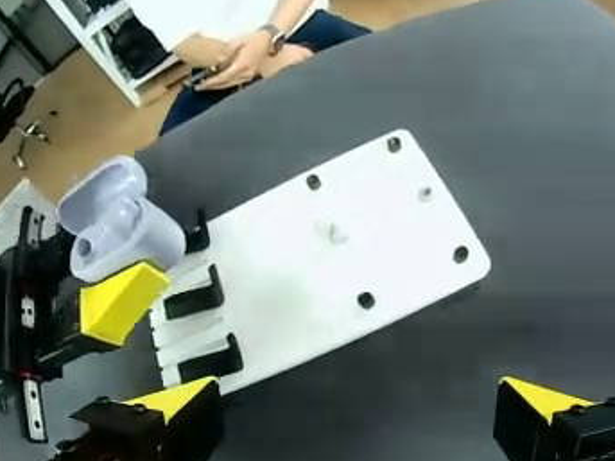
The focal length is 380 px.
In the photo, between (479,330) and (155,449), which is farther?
(479,330)

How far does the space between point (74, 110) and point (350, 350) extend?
2878 mm

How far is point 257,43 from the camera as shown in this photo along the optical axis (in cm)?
67.1

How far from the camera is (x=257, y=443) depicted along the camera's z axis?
0.879ft

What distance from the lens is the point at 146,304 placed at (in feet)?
0.499

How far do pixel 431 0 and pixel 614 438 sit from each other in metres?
2.051

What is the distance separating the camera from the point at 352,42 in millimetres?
439

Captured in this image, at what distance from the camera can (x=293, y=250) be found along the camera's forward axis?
32.4 cm

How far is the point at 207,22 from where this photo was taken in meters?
0.822

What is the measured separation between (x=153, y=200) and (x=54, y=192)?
2.054 metres

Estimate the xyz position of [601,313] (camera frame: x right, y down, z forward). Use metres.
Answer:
(0.222, 0.062, 0.221)

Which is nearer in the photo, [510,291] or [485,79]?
[510,291]

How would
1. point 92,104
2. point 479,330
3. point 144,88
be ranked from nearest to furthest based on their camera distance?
point 479,330 < point 144,88 < point 92,104

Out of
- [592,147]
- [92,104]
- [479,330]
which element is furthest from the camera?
[92,104]

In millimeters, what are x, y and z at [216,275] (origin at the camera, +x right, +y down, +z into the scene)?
(-75, 35, 302)

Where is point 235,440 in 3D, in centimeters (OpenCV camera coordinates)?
(-6.5, 16.9, 27.4)

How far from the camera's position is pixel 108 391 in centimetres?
33.7

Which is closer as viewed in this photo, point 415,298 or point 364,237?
point 415,298

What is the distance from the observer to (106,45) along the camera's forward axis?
1692mm

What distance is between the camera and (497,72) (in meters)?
0.349

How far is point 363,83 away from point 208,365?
322 mm

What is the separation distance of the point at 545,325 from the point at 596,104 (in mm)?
248

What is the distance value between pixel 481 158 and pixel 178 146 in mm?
352
